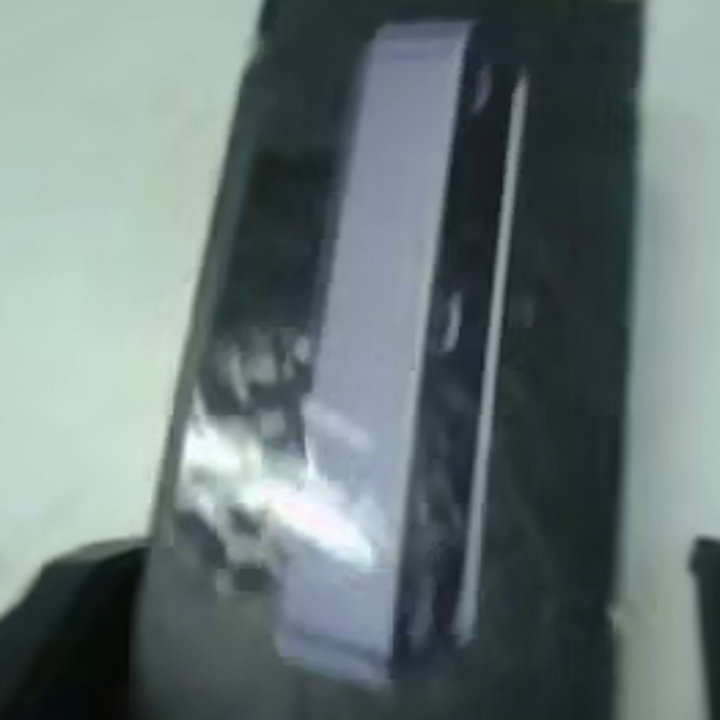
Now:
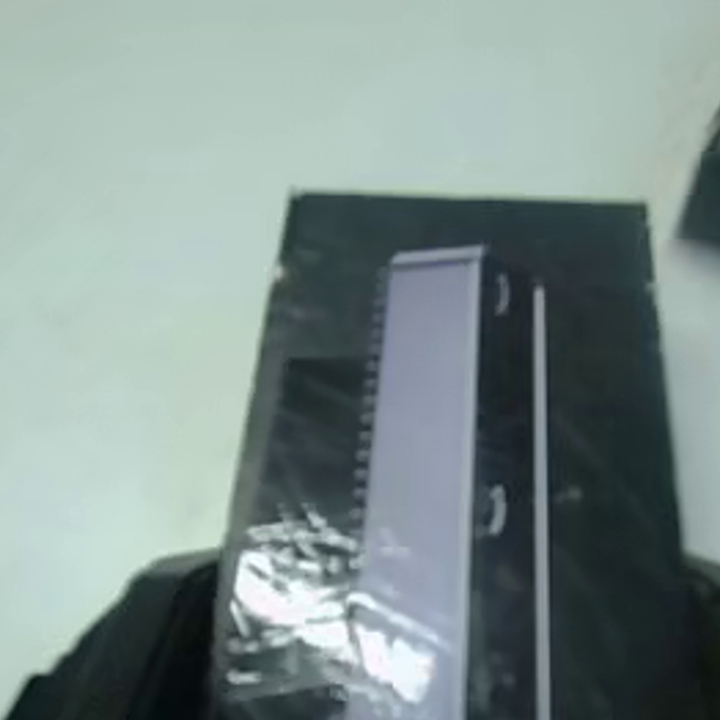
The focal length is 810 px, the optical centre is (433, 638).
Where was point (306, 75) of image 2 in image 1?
out of view
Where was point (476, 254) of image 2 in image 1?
moved
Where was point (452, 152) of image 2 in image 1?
out of view
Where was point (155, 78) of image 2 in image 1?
out of view
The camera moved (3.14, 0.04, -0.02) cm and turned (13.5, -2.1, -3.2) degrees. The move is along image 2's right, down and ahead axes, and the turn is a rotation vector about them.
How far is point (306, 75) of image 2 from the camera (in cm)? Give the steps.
In image 1: out of view, so can't triangulate
Depth by eye ≈ 19.1 cm
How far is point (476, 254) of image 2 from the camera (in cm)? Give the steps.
In image 1: it moved, so can't triangulate
Depth by eye ≈ 11.0 cm
